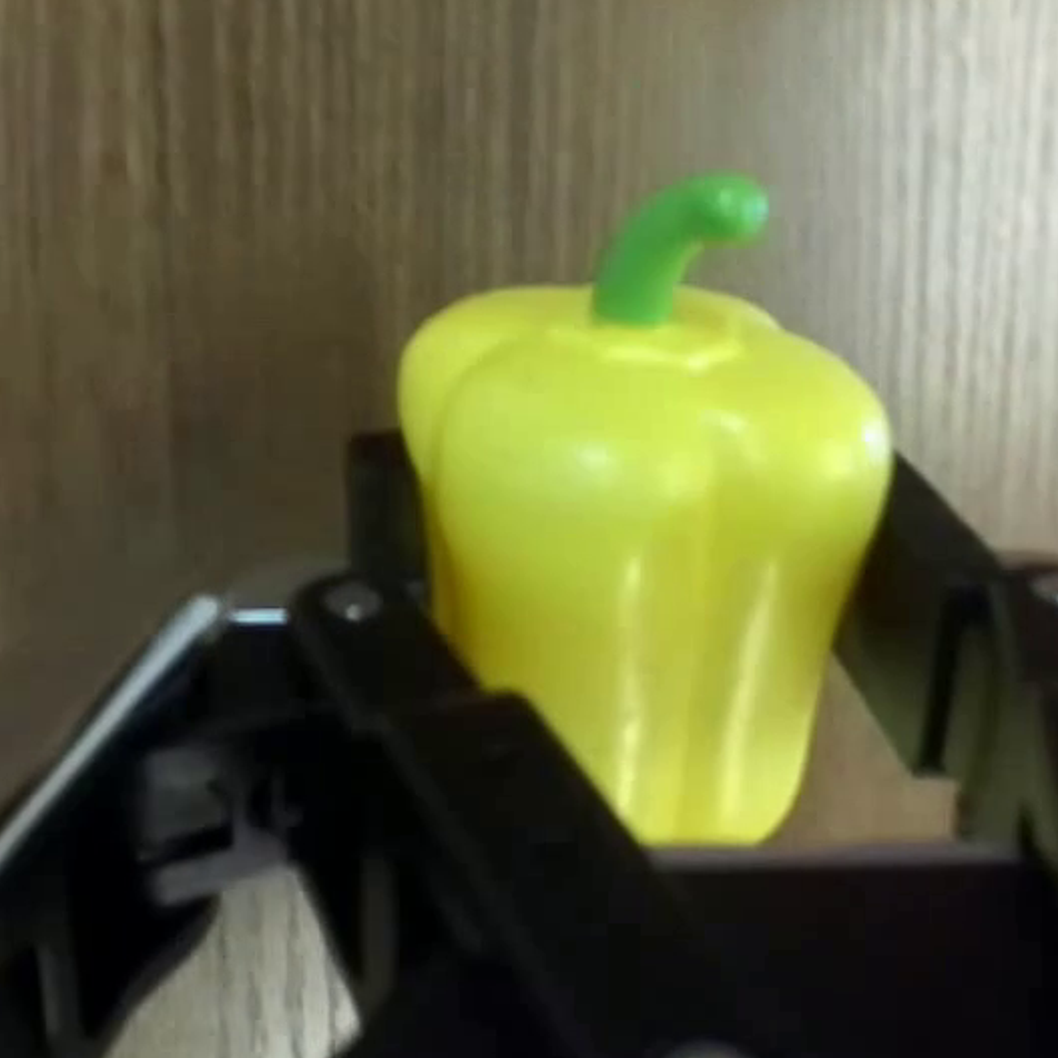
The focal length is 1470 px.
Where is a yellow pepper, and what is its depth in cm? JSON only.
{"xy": [647, 438], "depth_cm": 14.5}
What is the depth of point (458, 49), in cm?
18.5
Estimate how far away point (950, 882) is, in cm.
9.4
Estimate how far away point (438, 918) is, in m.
0.089
